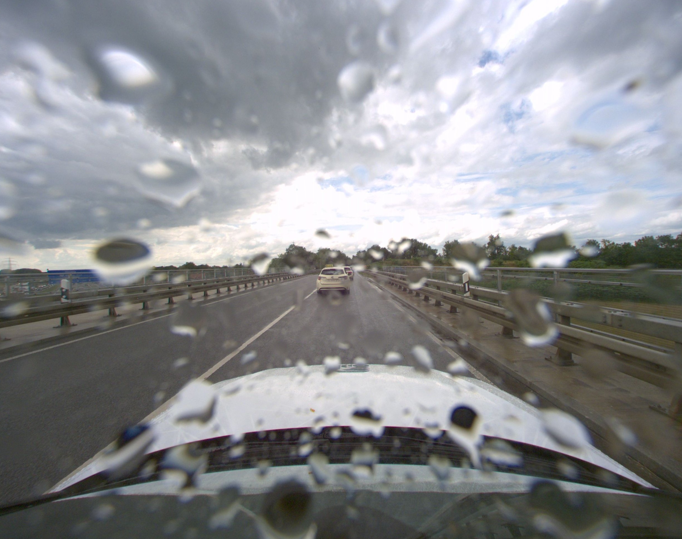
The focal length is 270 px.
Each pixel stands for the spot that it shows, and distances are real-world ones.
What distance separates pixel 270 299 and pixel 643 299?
102m

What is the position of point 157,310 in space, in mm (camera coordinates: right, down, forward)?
(-6433, 1406, 9529)

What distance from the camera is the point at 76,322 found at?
24.0ft

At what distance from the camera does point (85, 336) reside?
20.3 feet

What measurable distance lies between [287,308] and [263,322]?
2.40m

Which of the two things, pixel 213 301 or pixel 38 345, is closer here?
pixel 38 345

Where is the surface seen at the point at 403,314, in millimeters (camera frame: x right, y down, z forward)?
(1883, 1327, 8068)

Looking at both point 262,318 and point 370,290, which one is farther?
point 370,290

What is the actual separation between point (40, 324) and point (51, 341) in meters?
1.46

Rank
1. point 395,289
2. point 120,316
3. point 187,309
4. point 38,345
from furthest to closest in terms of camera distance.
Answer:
point 395,289 > point 187,309 > point 120,316 > point 38,345

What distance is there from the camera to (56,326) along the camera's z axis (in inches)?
270

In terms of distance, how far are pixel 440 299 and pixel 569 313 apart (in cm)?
439

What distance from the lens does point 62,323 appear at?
7170 mm

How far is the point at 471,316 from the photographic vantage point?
647 centimetres

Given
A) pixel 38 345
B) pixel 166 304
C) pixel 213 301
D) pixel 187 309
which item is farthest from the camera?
pixel 213 301

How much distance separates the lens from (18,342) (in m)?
5.40

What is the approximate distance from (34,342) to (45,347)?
29 cm

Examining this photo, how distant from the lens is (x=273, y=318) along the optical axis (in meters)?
7.96

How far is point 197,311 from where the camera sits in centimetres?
939

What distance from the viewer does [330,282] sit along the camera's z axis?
13605 mm

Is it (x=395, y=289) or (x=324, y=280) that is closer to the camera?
(x=324, y=280)

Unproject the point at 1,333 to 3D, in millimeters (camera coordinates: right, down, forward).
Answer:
(-6945, 1300, 5613)

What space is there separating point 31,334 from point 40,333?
14cm
